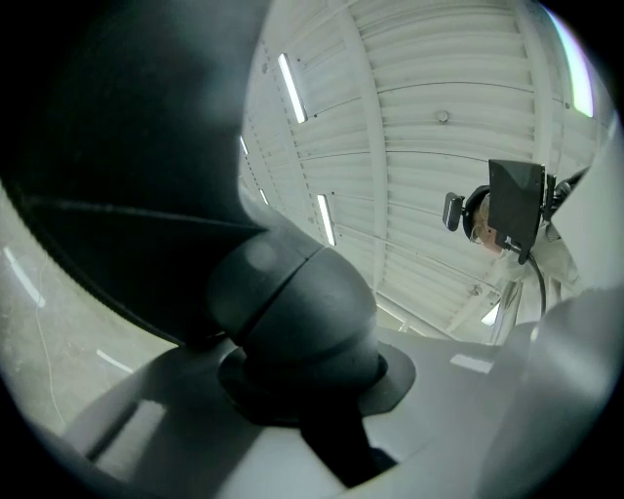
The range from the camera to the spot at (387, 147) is 145.6 cm.
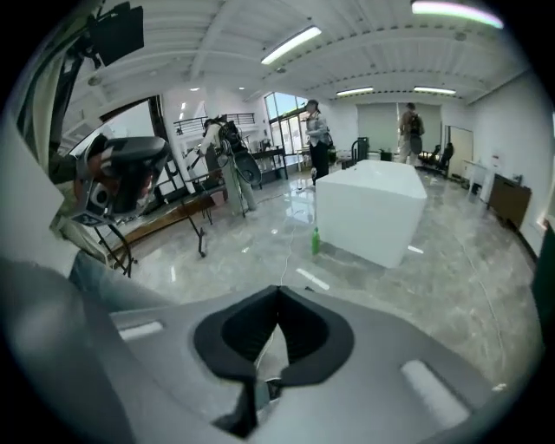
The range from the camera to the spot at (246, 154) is 154.7 cm.
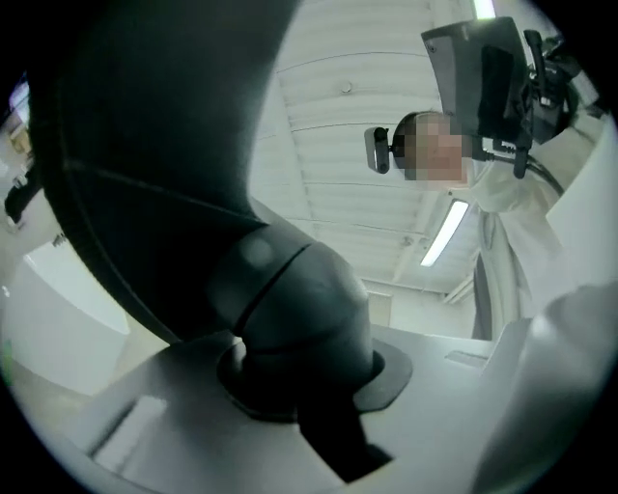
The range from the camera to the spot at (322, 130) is 136.3 cm.
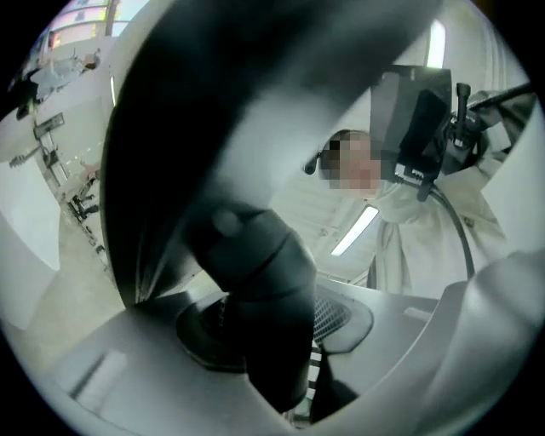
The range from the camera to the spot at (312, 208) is 209.0 cm.
